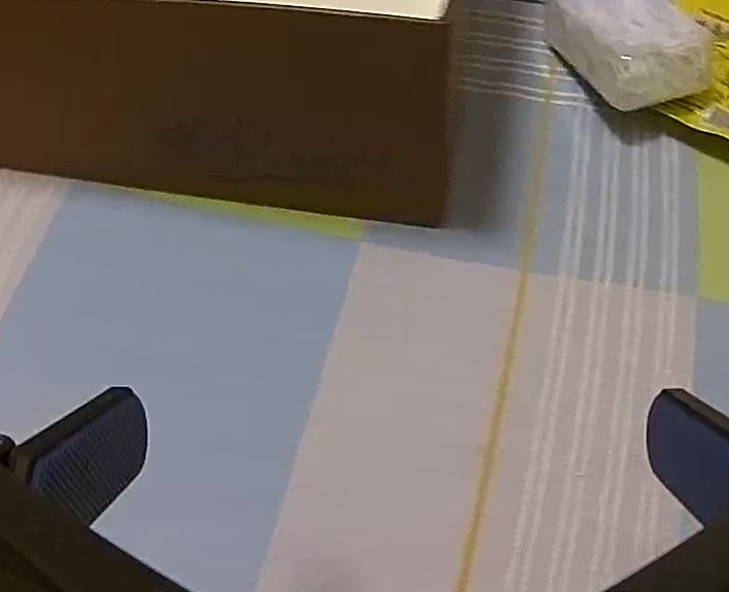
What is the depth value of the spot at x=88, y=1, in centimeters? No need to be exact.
25 centimeters.
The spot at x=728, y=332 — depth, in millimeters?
297 millimeters.
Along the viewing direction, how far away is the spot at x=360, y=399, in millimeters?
295 millimeters.
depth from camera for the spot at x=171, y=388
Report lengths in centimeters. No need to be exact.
30 centimeters.
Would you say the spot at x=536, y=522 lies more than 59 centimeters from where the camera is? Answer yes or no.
No.
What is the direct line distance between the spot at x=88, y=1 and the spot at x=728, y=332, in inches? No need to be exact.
11 inches.
